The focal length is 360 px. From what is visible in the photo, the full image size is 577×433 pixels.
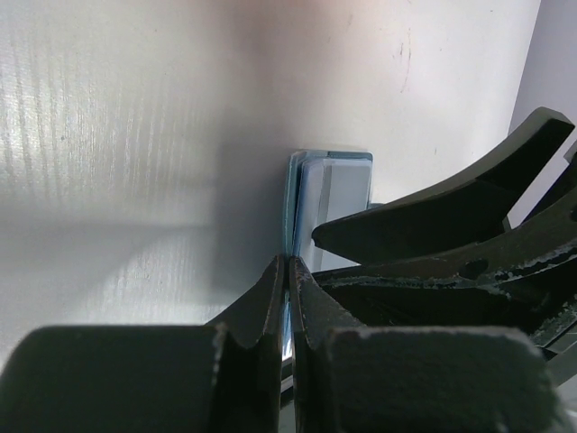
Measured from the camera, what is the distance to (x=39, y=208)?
117 mm

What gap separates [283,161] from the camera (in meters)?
0.201

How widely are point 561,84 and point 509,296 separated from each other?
723mm

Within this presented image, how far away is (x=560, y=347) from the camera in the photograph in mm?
102

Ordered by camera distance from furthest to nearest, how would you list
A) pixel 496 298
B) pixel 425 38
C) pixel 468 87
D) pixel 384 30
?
1. pixel 468 87
2. pixel 425 38
3. pixel 384 30
4. pixel 496 298

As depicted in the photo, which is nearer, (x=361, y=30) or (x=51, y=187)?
(x=51, y=187)

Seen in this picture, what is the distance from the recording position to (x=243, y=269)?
0.648 feet

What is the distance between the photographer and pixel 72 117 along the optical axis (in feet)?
0.385

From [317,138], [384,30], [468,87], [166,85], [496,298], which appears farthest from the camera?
[468,87]

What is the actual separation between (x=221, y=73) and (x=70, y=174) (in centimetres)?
7.6

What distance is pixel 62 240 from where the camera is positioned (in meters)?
0.124

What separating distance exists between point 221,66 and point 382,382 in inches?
6.12

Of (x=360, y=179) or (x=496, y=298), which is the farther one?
(x=360, y=179)

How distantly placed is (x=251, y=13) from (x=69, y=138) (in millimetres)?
99

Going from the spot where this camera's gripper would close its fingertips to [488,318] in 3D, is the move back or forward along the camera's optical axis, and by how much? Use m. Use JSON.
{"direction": "back", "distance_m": 0.031}

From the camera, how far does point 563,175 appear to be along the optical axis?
13.7 centimetres

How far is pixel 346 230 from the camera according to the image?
0.193 metres

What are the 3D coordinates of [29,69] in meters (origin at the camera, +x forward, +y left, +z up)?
(0.106, 0.077, 0.047)

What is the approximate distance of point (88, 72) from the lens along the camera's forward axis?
0.386ft

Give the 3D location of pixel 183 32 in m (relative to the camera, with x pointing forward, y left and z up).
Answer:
(0.139, 0.040, 0.076)

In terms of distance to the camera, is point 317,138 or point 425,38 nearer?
point 317,138

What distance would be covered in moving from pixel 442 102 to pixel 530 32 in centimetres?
42.1

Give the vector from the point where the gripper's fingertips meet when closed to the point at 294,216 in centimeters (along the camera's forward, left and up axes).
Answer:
(5.3, -0.8, 2.2)

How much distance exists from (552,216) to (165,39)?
0.148 meters

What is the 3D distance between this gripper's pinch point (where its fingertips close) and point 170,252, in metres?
0.050

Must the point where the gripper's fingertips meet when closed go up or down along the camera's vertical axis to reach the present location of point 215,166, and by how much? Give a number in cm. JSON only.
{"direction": "up", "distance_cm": 4.5}

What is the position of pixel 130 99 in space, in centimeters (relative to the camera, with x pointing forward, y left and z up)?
(13.0, 5.7, 4.6)
